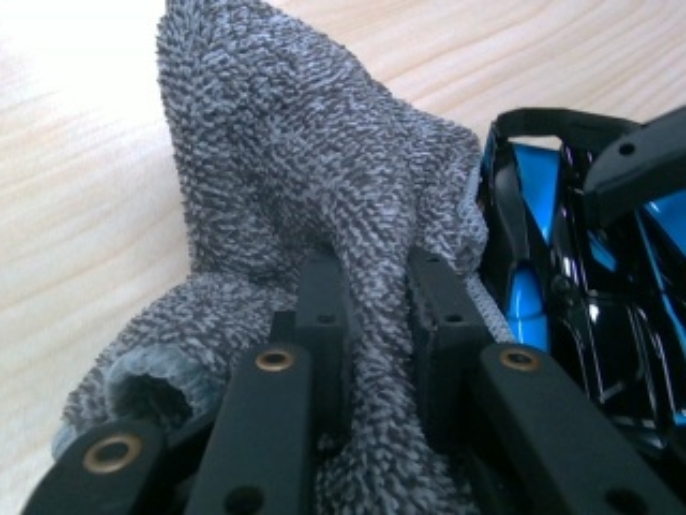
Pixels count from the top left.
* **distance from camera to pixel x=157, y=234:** 13.2 cm
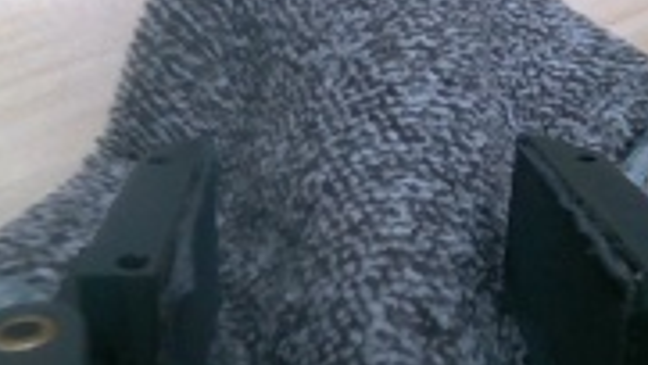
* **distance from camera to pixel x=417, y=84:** 9.7 cm
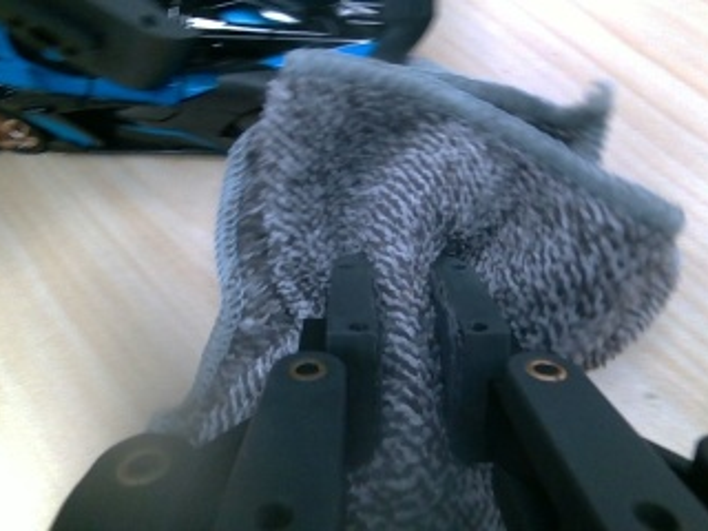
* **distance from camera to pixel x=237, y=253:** 9.5 cm
